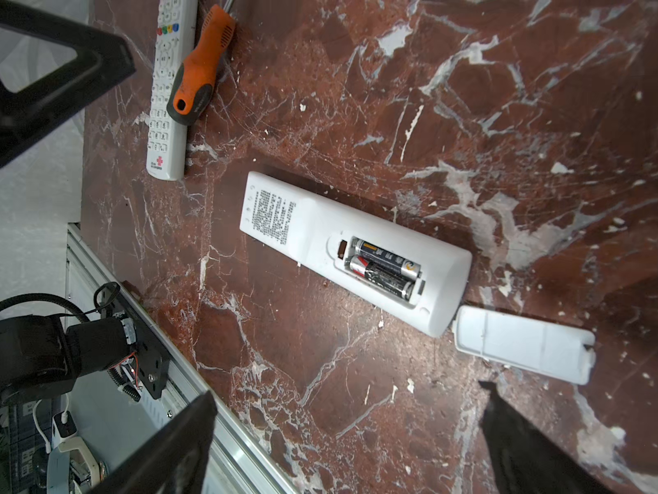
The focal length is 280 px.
You point straight at the white remote after moving 0.161 meters to the left and 0.136 meters up.
To line the gripper up with the orange-handled screwdriver, it should move 0.132 meters to the left and 0.101 meters up.
